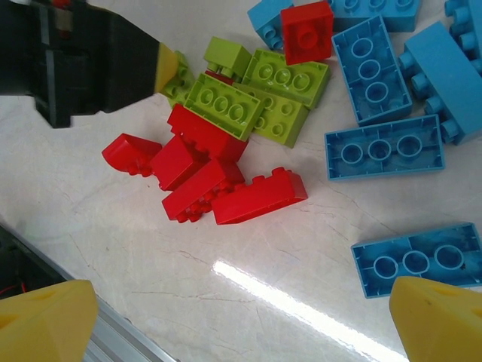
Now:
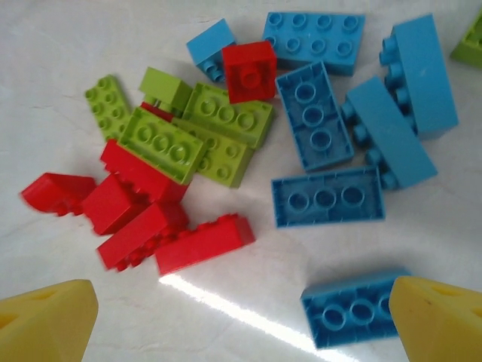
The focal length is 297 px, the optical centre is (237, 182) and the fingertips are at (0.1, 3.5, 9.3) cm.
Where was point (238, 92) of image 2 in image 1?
[294, 53]
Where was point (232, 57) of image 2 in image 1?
[290, 17]
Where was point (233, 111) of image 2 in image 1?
[289, 74]
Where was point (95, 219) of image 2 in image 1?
[160, 175]
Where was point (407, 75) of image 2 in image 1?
[475, 18]
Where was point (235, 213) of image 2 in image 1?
[289, 169]
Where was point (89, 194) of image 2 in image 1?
[157, 153]
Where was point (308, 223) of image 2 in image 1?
[361, 175]
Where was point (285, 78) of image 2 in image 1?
[341, 35]
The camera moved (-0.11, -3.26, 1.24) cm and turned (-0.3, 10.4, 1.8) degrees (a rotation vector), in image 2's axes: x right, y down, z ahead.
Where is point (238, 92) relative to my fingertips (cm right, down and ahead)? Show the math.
Match in image 1: (294, 53)
Lens distortion: small
With the camera's turn undone = (294, 53) rotated by (0.3, -10.4, -1.8) degrees = (235, 52)
Shift in y = 52 − 92 = -40 px
Pixels from centre = 52 − 182 = -130 px
Depth = (focal length × move down − pixels from centre × move ahead) / shift = (297 × (-3.26) − (-130) × 1.24) / (-40) = (-968.22 − (-161.2)) / (-40) = -807.02 / (-40) = 20.2 cm
Right of the camera = (x − centre x) × depth / focal length = (238 − 237) × 20.2 / 297 = 0.1 cm
Down from the camera = (y − centre y) × depth / focal length = (92 − 182) × 20.2 / 297 = -6.1 cm
From the fingertips = (right, down, depth) − fingertips = (0.1, -6.1, 20.2) − (0.1, 3.5, 9.3) = (0.0, -9.6, 10.9) cm
Is that point where the fingertips would close? no
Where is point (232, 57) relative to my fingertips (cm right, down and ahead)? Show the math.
Match in image 1: (290, 17)
Lens distortion: small
With the camera's turn undone = (290, 17) rotated by (0.3, -10.4, -1.8) degrees = (230, 17)
Shift in y = 17 − 57 = -40 px
Pixels from centre = 17 − 182 = -165 px
Depth = (focal length × move down − pixels from centre × move ahead) / shift = (297 × (-3.26) − (-165) × 1.24) / (-40) = (-968.22 − (-204.6)) / (-40) = -763.62 / (-40) = 19.1 cm
Right of the camera = (x − centre x) × depth / focal length = (232 − 237) × 19.1 / 297 = -0.3 cm
Down from the camera = (y − centre y) × depth / focal length = (57 − 182) × 19.1 / 297 = -8.0 cm
From the fingertips = (right, down, depth) − fingertips = (-0.3, -8.0, 19.1) − (0.1, 3.5, 9.3) = (-0.4, -11.5, 9.8) cm
Is that point where the fingertips would close? no
